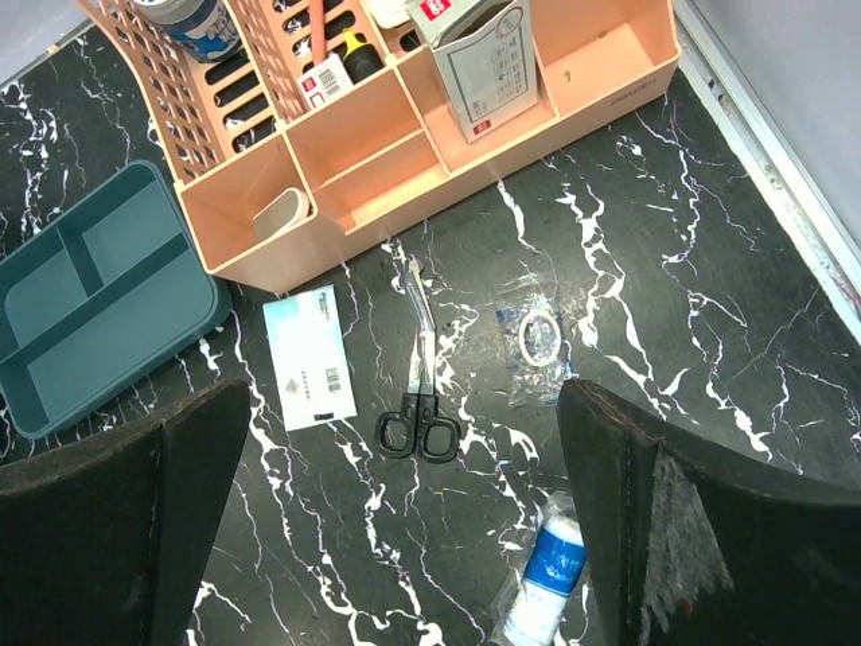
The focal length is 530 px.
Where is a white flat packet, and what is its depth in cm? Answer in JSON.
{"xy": [307, 355], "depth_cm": 40.4}
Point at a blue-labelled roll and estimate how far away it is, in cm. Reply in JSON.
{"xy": [550, 572], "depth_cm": 32.3}
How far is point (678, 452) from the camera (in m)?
0.089
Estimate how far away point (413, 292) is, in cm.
39.2
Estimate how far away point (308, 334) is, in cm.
40.6
